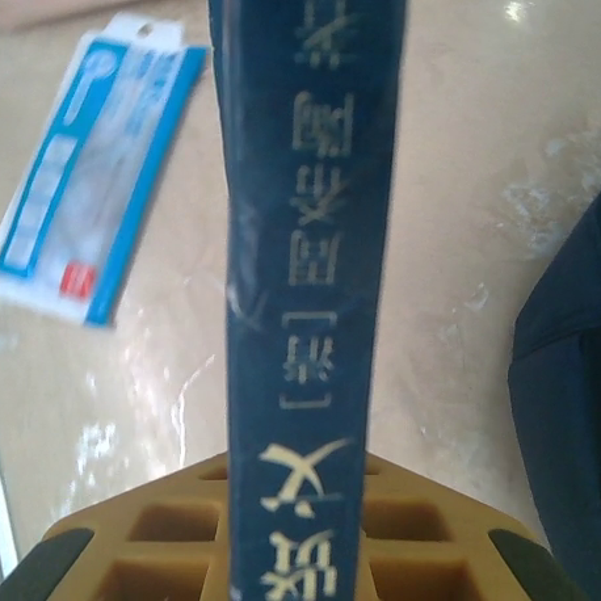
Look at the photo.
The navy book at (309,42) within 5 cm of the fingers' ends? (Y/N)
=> N
